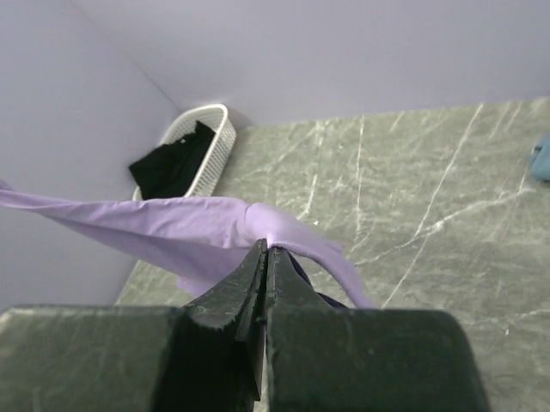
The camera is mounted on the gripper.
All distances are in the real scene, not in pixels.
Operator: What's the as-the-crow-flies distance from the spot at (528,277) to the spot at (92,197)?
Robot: Roughly 93.3 centimetres
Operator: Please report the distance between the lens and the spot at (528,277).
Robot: Roughly 47.1 centimetres
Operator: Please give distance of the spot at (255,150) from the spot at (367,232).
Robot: Roughly 42.0 centimetres
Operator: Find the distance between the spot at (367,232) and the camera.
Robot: Roughly 63.0 centimetres
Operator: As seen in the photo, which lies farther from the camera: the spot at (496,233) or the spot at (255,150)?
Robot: The spot at (255,150)
